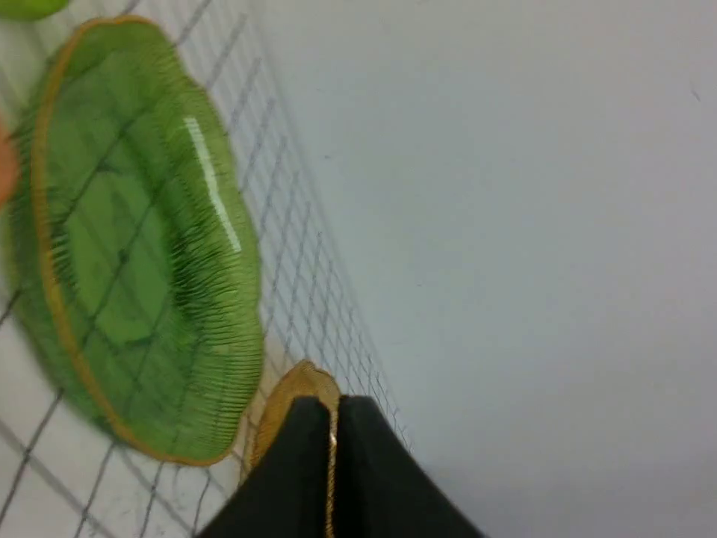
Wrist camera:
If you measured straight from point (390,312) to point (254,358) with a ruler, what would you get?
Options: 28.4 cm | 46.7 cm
46.7 cm
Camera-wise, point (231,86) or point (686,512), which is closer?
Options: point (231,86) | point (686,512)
point (231,86)
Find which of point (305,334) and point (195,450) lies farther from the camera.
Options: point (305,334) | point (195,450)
point (305,334)
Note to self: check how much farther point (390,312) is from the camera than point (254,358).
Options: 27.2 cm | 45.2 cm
45.2 cm
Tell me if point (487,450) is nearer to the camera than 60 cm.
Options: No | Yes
No
